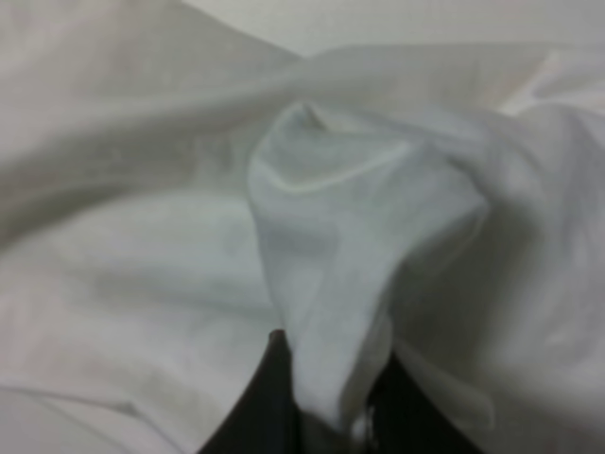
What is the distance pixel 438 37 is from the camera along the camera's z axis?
0.564 ft

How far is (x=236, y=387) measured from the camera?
194mm

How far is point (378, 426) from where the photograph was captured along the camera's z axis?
0.086 meters

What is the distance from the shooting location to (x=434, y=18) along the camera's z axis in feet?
0.556

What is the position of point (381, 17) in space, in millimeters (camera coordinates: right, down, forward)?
(24, -64, 173)

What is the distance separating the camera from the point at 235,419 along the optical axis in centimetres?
8.5

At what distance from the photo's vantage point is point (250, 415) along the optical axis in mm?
86

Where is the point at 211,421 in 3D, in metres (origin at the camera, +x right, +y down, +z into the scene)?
(-0.031, 0.066, 0.198)

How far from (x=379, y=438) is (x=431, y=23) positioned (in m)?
0.129

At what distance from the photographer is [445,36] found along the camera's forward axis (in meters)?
0.171

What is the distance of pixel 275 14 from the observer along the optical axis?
0.185m

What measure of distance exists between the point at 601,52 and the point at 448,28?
42mm

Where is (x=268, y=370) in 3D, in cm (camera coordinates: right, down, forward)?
(-0.5, 2.4, 9.8)

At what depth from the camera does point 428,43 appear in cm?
17.3
